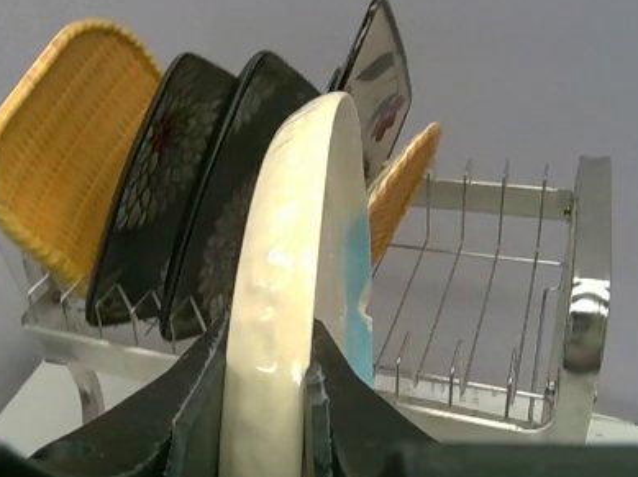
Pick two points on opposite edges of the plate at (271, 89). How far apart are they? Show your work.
Real size ≈ 19.0 cm
Edges: (171, 338), (287, 64)
Size in the image = sqrt((287 - 171)^2 + (338 - 64)^2) = 298 px
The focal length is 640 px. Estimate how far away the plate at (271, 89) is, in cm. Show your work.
Depth = focal length * real size / size in the image = 640 * 19.0 / 298 = 40.8 cm
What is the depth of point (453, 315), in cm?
76.9
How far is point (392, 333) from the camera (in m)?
0.816
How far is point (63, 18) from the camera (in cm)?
68.3
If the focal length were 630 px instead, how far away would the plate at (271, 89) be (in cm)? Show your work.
Depth = focal length * real size / size in the image = 630 * 19.0 / 298 = 40.2 cm
